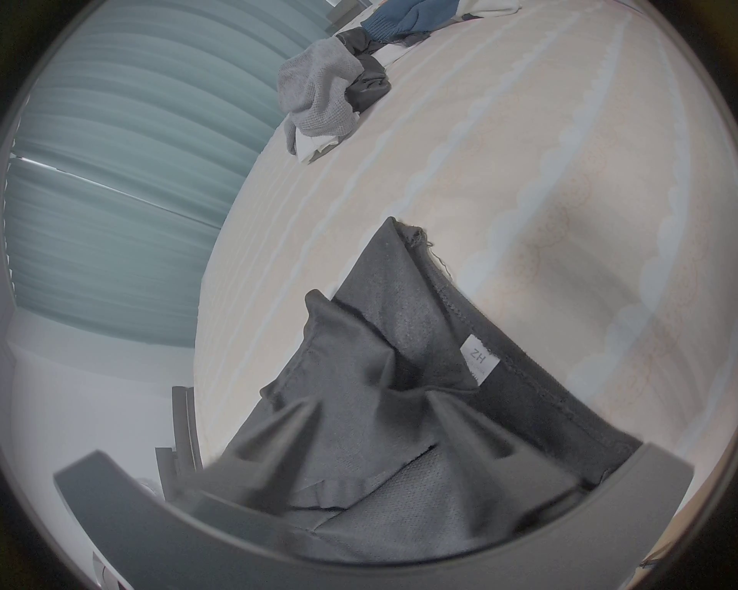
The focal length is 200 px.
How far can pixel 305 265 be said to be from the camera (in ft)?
0.684

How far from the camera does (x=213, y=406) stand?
42.3cm

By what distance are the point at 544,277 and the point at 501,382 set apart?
0.180ft

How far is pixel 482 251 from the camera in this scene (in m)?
0.100

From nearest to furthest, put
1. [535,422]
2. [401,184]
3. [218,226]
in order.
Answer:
1. [535,422]
2. [401,184]
3. [218,226]

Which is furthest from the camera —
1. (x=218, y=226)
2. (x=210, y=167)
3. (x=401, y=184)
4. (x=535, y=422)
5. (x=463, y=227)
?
(x=218, y=226)

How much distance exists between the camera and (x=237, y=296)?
37.3 centimetres

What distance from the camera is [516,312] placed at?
83mm

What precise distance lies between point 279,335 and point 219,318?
410 millimetres

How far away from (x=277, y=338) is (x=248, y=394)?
129 millimetres

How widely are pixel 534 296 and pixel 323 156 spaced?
1.011 ft

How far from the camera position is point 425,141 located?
0.459 ft

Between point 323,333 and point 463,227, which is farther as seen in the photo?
point 323,333

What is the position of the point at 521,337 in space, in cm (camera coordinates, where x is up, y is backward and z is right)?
(-2.0, -8.0, 7.3)

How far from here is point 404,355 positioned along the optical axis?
114mm

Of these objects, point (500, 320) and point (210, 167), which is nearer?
point (500, 320)

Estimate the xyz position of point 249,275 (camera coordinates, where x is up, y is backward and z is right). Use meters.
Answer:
(0.036, -0.342, -0.226)

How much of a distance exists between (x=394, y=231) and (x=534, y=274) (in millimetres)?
89

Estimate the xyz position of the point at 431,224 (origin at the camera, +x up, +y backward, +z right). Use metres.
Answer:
(0.047, -0.124, 0.041)

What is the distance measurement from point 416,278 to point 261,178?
683mm

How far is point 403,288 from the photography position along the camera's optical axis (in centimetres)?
12.0

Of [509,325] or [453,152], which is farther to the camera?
[453,152]

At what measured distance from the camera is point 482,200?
4.08 inches
